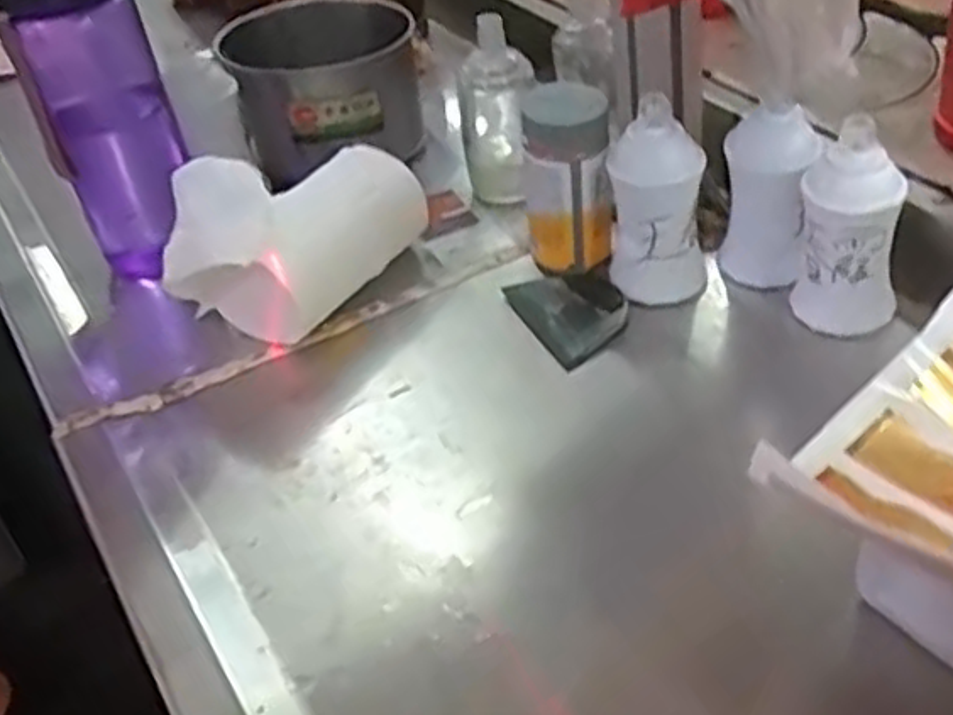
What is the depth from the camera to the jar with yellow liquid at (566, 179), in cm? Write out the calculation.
Edges: (561, 81), (569, 274)
Physical size across the view ≈ 11.7 cm
Size in the image = sqrt((569 - 561)^2 + (274 - 81)^2) = 193 px
Focal length ≈ 1000 px
Distance from the camera = focal length * physical size / size in the image = 1000 * 11.7 / 193 = 60.6 cm
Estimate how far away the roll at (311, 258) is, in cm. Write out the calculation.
Edges: (172, 227), (428, 227)
Physical size across the view ≈ 15.3 cm
Size in the image = 428 - 172 = 256 px
Distance from the camera = focal length * physical size / size in the image = 1000 * 15.3 / 256 = 59.8 cm
